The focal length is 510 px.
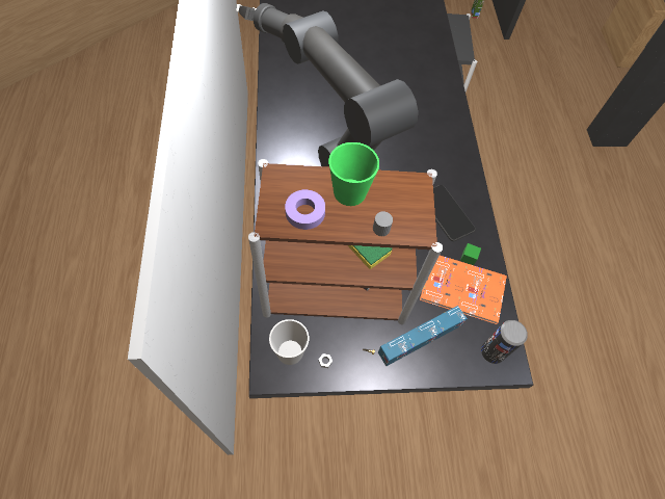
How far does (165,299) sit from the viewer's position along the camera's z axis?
0.910m

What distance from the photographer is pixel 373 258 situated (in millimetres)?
988

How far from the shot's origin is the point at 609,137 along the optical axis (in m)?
2.482

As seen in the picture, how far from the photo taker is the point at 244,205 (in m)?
2.275

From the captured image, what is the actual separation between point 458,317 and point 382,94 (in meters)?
0.499

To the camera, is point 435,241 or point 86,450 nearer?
point 435,241

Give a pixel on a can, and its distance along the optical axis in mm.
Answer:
(504, 341), 1003 mm

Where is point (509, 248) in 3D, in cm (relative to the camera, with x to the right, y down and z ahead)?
(77.4, -0.2, 223.8)

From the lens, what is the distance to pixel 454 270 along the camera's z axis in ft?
3.933

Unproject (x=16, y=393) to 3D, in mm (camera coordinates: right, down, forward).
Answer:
(-1140, 518, 1845)

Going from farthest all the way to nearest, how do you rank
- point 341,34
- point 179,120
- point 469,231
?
point 341,34
point 469,231
point 179,120

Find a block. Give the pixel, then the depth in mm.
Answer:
(471, 254), 1199 mm

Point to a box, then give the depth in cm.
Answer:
(421, 336), 108.2 cm

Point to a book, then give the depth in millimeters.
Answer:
[466,289], 1177 millimeters

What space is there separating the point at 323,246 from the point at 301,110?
0.560 m

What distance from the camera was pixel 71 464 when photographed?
1.744 meters

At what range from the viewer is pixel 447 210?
128.3cm

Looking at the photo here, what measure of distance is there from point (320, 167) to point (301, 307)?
1.179 feet

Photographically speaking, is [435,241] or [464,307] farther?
[464,307]

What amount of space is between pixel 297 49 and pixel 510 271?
1395 mm

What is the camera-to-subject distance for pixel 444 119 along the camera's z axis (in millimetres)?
1440
